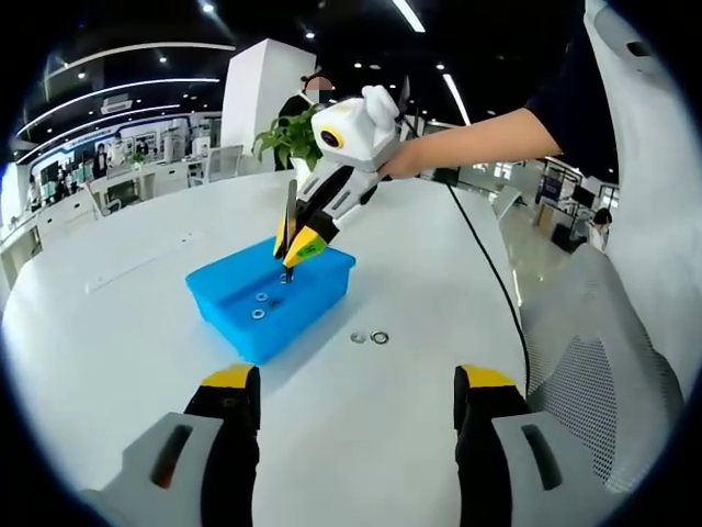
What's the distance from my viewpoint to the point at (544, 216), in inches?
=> roughly 150.6in
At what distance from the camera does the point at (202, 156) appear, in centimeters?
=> roughly 228.5cm
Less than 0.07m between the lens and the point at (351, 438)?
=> nope
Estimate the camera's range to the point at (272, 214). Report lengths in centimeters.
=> roughly 55.0cm
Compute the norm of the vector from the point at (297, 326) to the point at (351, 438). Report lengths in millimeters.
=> roughly 122mm
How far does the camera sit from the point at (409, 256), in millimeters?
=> roughly 426mm
